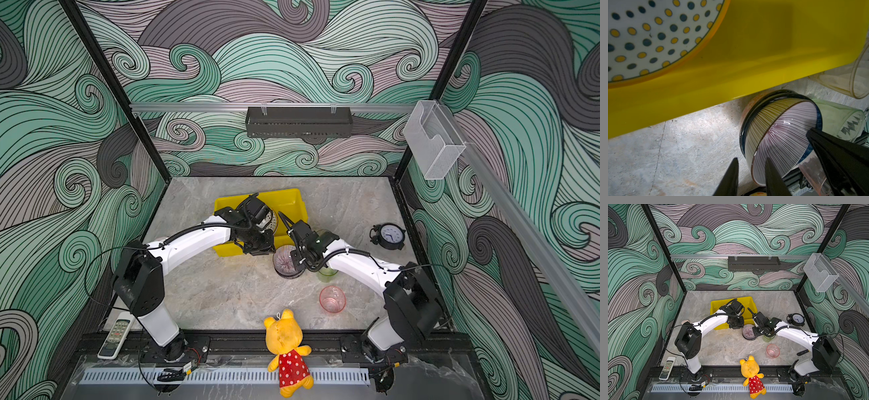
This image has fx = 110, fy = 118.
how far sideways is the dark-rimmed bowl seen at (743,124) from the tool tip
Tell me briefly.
Something like 0.9 cm left.

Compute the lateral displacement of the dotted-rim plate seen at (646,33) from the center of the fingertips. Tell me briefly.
8.7 cm left, roughly.

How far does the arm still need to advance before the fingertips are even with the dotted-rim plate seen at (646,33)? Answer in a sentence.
That'd be 4.6 cm.

